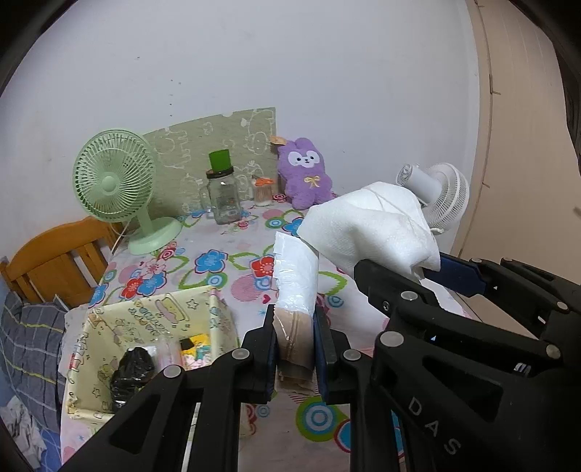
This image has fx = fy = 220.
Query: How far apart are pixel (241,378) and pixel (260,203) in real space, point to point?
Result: ~61.5 cm
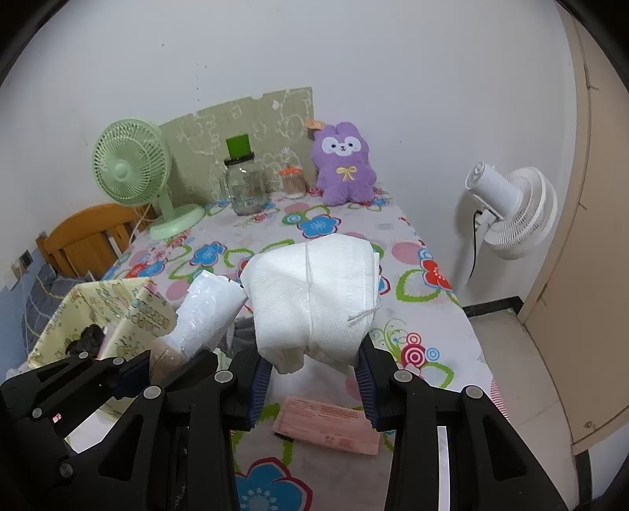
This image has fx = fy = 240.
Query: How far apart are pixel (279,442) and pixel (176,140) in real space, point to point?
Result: ~74.3 cm
